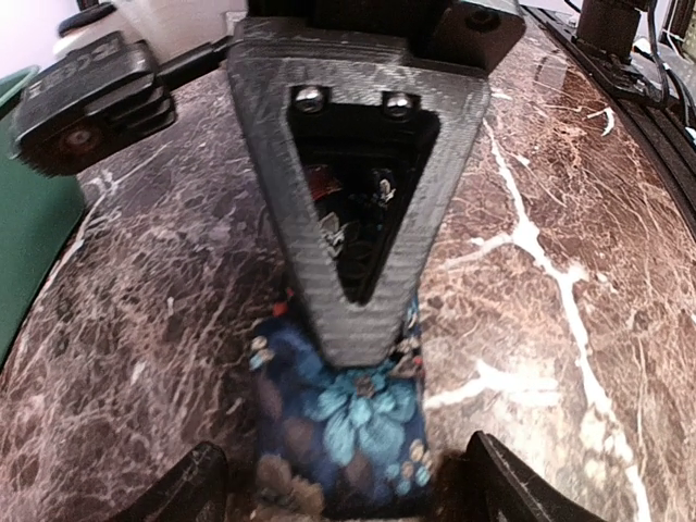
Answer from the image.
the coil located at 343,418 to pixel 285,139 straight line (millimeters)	60
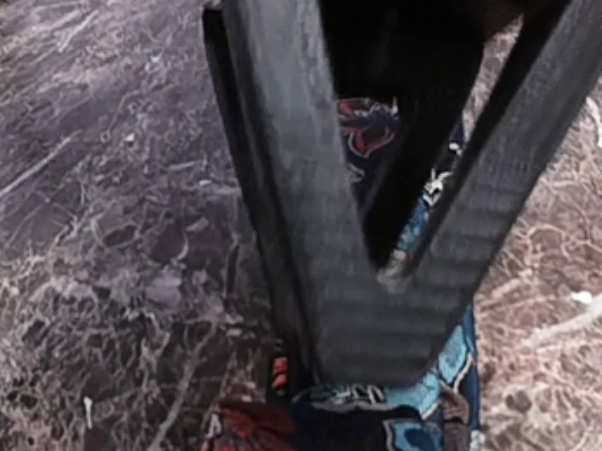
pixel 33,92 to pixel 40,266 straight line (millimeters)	120
